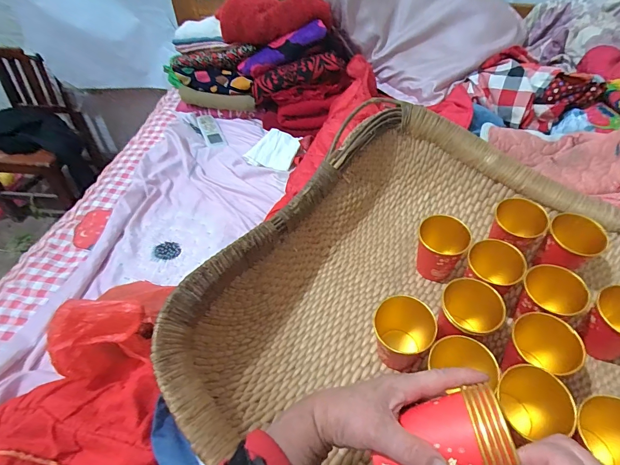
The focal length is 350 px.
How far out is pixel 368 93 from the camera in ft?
2.95

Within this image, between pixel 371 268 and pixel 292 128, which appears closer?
pixel 371 268

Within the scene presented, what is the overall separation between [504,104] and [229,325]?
0.87 m

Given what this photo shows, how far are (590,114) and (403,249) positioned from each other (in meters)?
0.68

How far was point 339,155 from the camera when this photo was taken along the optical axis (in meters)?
0.53

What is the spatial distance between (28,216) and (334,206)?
1412mm

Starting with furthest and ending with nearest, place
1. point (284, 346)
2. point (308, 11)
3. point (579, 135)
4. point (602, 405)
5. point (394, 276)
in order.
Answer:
point (308, 11) > point (579, 135) > point (394, 276) > point (284, 346) > point (602, 405)

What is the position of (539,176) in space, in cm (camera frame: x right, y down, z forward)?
(37.5, -9.1, 54.2)

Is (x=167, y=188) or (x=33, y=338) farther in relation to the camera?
(x=167, y=188)

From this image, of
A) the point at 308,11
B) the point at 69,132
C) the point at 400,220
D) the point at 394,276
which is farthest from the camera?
the point at 69,132

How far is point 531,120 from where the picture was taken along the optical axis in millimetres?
840

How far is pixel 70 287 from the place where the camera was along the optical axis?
65.3 centimetres

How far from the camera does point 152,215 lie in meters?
0.80

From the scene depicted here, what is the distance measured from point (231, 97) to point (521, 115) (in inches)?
31.65

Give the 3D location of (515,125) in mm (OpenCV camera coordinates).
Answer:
(525, -271, 851)

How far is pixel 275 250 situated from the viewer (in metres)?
0.48

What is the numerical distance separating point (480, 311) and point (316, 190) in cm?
27.4

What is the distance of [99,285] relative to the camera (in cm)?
65.1

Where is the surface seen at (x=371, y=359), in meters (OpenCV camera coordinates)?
(0.082, 0.169, 0.459)

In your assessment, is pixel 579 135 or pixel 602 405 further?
pixel 579 135

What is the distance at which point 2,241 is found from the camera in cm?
136.2

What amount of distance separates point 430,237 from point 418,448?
0.987 ft

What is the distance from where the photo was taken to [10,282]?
0.67m
